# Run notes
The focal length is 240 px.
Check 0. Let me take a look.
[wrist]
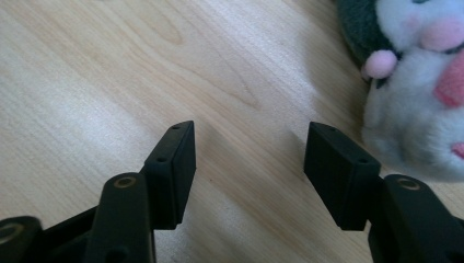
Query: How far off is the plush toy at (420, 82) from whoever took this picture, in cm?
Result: 7.3
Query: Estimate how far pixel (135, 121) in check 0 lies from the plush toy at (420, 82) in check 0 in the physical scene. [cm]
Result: 11.2
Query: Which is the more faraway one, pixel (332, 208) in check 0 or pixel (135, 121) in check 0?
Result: pixel (135, 121) in check 0
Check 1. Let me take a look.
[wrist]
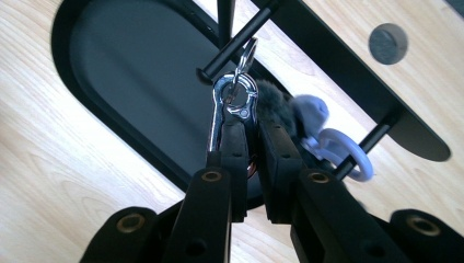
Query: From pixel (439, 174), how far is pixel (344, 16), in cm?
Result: 22.9
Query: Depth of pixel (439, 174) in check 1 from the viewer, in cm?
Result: 29.5
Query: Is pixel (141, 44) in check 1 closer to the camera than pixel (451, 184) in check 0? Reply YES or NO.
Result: NO
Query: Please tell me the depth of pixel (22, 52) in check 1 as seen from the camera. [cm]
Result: 26.3
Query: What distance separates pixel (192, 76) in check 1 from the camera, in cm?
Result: 27.1
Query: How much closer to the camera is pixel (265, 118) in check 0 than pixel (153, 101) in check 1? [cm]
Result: 15.7
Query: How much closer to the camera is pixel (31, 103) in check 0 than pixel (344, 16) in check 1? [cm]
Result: 16.4
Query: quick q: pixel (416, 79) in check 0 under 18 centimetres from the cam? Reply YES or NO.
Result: YES
